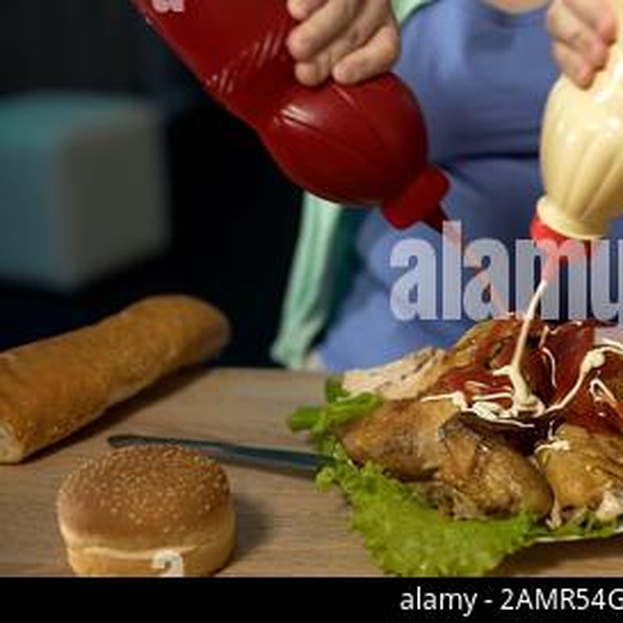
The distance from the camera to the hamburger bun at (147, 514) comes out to 4.0 ft.
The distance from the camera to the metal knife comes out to 4.5 ft.
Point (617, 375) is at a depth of 4.3 ft.
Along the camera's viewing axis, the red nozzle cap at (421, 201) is 4.3 ft out.
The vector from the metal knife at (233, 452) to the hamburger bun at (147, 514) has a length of 0.5 ft.
